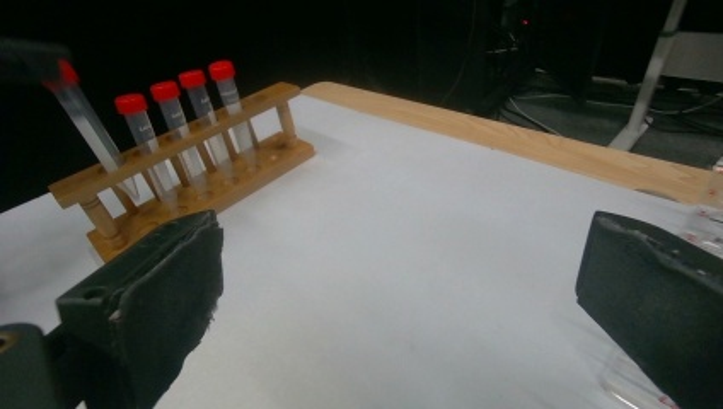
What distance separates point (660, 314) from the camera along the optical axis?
0.222 feet

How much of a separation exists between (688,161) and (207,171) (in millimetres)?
1607

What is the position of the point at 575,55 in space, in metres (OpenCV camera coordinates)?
(0.878, -0.608, 1.505)

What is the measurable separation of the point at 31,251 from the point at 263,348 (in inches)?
11.59

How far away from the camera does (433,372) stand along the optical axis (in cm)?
22.6

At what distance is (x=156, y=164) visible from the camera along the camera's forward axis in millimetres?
324

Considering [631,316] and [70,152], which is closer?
[631,316]

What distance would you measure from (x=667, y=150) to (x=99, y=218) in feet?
5.689

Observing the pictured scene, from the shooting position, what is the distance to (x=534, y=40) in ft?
6.108

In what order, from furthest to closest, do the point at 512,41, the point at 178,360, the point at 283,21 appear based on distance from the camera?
the point at 512,41 → the point at 283,21 → the point at 178,360

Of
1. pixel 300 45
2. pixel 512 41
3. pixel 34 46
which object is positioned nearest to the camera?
pixel 34 46

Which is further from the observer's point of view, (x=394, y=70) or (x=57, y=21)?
(x=394, y=70)

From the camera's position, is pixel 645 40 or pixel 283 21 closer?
pixel 283 21

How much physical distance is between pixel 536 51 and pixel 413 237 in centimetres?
198.1

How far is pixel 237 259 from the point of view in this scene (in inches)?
12.78

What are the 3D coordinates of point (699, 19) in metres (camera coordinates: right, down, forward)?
(1.273, -0.692, 1.389)

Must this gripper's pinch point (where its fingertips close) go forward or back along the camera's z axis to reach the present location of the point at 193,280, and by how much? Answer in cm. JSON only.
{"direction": "back", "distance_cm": 3.8}

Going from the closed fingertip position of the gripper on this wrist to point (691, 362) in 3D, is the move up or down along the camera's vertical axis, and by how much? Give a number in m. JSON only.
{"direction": "down", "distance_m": 0.021}

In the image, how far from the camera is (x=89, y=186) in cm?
29.1

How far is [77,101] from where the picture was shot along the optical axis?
270 millimetres

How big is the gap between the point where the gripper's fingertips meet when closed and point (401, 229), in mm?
219

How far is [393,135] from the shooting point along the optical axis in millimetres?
463

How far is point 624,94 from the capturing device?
1.746 m

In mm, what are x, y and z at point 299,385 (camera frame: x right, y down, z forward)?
(-38, 114, 230)

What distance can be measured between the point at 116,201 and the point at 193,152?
14.6 cm

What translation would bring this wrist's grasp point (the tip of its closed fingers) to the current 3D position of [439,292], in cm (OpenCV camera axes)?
(4.8, 5.8, 15.9)

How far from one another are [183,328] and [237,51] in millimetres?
1355
